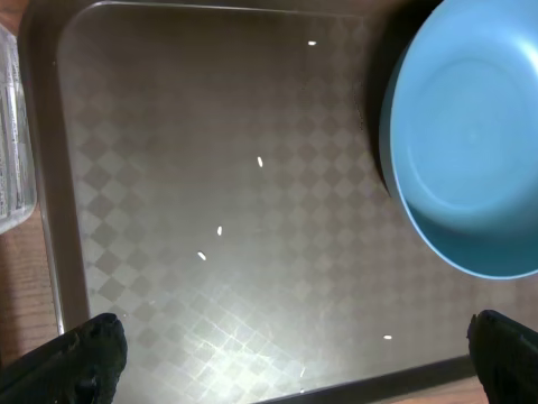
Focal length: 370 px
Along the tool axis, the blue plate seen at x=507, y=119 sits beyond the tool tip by 8.8 inches.
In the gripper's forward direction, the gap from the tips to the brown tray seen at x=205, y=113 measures 6.4 inches.
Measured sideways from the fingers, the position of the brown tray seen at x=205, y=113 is 2.2 inches to the left.
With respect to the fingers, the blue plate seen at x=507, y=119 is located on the right.
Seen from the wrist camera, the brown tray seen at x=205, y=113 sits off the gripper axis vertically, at 0.8 inches up.
